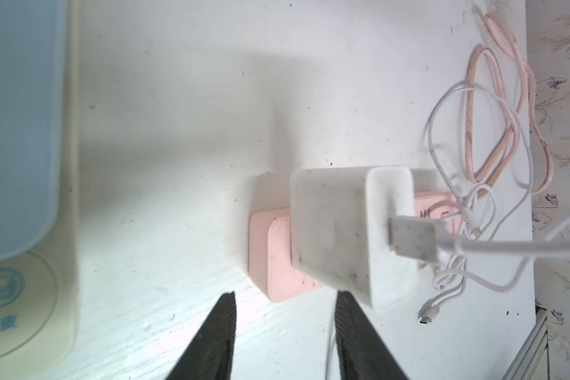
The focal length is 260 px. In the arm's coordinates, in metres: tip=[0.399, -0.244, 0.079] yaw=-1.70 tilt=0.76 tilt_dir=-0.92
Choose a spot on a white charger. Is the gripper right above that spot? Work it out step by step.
White charger: pixel (339, 234)
Where the gripper would land: (220, 253)
Error right in the picture ≈ 0.027 m
Error up in the picture ≈ 0.021 m
Picture right, in the arm's axes = (cos(yaw), sin(yaw)) = (cos(-1.70), sin(-1.70)) = (-0.129, -0.992)
Picture up, in the arm's axes = (-sin(yaw), cos(yaw)) = (0.992, -0.129)
Move = error right · picture right + error up · picture up = 0.027 · (-0.129, -0.992) + 0.021 · (0.992, -0.129) = (0.017, -0.029) m
New position = tip + move = (0.399, -0.244) + (0.017, -0.029) = (0.416, -0.273) m
Length of the move = √(0.017² + (-0.029)²) = 0.034 m
Lined up (within 0.02 m)? 0.034 ≥ 0.02, so no
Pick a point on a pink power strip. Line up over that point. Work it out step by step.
Pink power strip: pixel (266, 254)
Where the gripper would land: (220, 253)
Error right in the picture ≈ 0.016 m
Error up in the picture ≈ 0.003 m
Picture right, in the arm's axes = (cos(yaw), sin(yaw)) = (cos(-1.70), sin(-1.70)) = (-0.129, -0.992)
Picture up, in the arm's axes = (-sin(yaw), cos(yaw)) = (0.992, -0.129)
Move = error right · picture right + error up · picture up = 0.016 · (-0.129, -0.992) + 0.003 · (0.992, -0.129) = (0.001, -0.016) m
New position = tip + move = (0.399, -0.244) + (0.001, -0.016) = (0.400, -0.260) m
Length of the move = √(0.001² + (-0.016)²) = 0.016 m
Already lined up (within 0.02 m)? 0.016 < 0.02, so yes
